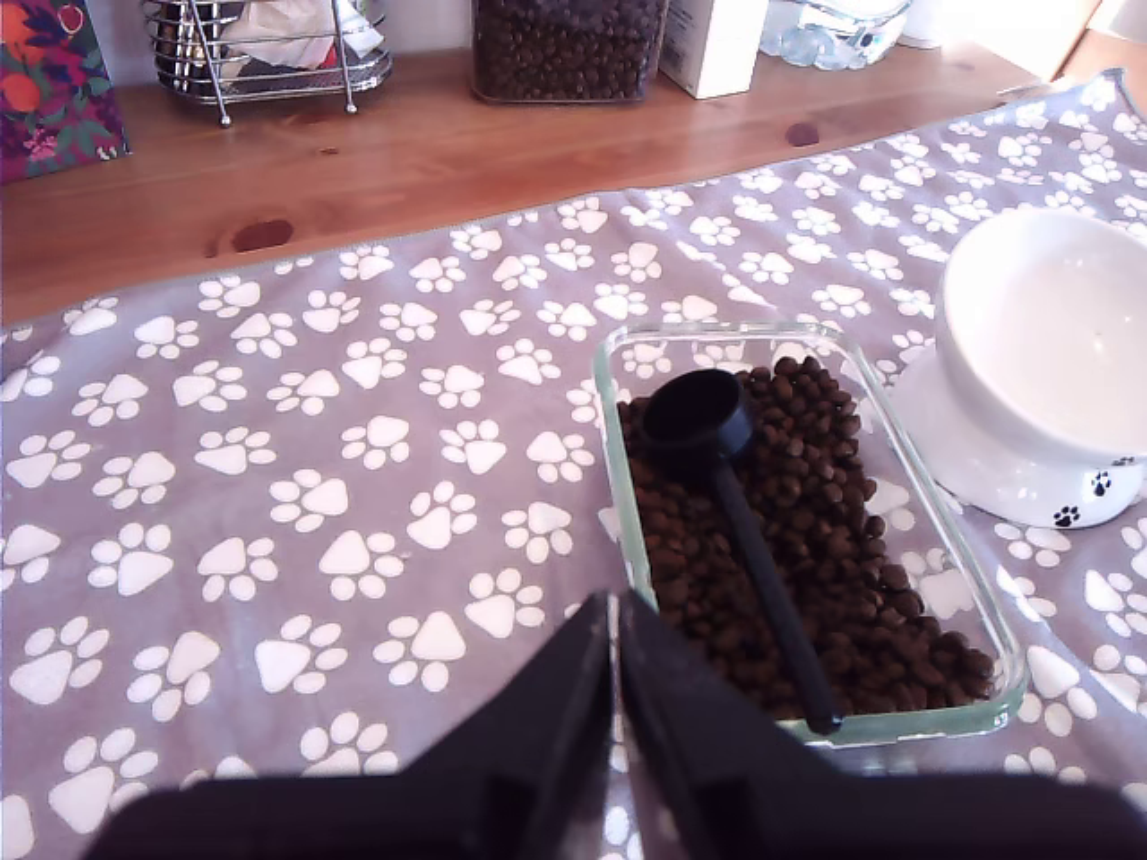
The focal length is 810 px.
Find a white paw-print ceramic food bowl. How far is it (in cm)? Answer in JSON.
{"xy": [1022, 411], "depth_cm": 34.0}
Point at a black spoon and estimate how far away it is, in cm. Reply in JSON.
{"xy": [694, 421], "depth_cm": 34.4}
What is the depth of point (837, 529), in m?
0.317
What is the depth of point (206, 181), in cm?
51.5
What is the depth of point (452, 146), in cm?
57.4
